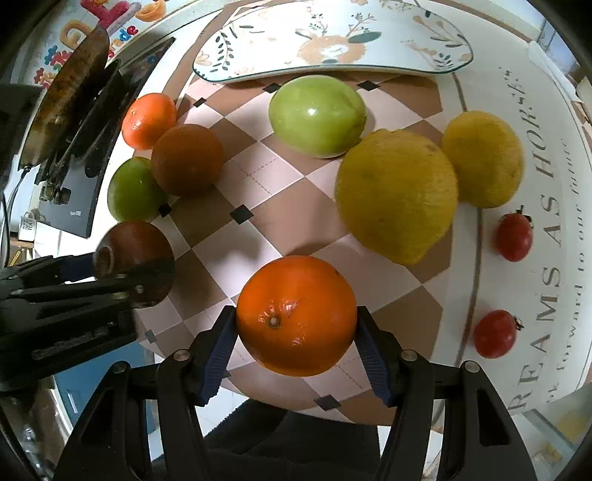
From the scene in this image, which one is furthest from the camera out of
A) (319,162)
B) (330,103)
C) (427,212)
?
(319,162)

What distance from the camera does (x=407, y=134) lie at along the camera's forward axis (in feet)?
0.271

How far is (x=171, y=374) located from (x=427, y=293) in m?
0.138

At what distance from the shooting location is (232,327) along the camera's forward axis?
103 mm

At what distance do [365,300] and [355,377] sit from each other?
0.052 metres

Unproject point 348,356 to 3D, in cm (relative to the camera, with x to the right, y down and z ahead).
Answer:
(3.4, 6.6, 13.0)

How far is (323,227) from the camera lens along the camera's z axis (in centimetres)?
14.2

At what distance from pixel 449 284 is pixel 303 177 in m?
0.118

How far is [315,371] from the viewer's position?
0.091m

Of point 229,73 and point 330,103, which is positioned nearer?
point 330,103

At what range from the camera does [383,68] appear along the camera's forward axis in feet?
0.366

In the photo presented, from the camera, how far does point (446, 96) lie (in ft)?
0.403

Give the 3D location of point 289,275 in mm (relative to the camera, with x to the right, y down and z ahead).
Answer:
(-2, 10, 98)

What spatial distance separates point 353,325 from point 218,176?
13.4 cm

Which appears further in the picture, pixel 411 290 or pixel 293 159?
pixel 293 159

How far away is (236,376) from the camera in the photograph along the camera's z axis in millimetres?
148

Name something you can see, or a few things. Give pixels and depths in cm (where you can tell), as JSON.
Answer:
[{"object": "large orange", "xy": [296, 315], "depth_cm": 8.9}, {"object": "worktop", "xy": [155, 74]}, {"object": "glossy green fruit", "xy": [317, 115], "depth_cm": 10.3}, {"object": "floral board", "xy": [259, 48]}]

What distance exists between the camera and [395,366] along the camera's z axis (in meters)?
0.066
